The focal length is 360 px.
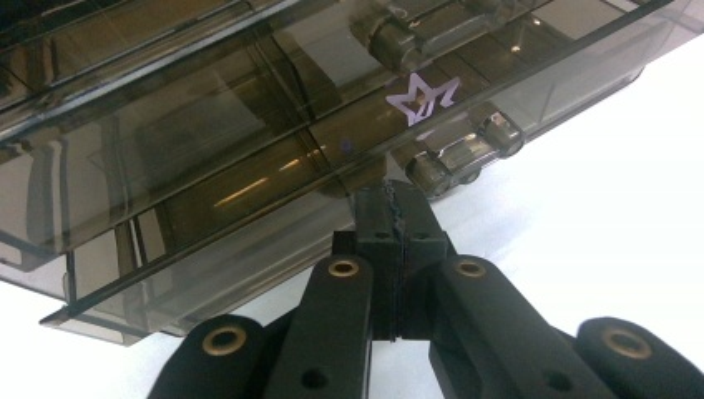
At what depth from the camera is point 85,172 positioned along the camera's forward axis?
7.8 centimetres

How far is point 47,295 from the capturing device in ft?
0.30

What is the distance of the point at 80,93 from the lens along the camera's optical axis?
67 mm

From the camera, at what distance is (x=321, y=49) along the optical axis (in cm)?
8.3

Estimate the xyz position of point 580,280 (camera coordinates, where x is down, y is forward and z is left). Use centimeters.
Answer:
(3.0, 13.2, -8.4)

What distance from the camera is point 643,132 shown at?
0.16 m

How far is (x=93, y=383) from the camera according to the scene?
14.3cm

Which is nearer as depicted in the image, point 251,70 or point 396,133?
point 251,70

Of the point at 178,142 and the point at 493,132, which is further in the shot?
the point at 493,132

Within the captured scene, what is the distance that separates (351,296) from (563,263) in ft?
0.35

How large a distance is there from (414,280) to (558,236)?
93 millimetres

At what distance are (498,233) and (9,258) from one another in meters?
0.15

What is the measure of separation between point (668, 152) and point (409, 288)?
5.78 inches

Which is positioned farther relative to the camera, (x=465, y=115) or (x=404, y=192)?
(x=465, y=115)

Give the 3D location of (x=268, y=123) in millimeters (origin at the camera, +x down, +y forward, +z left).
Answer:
(-19, 92, 21)

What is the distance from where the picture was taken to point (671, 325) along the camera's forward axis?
120mm

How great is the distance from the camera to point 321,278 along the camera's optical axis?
6.9 cm
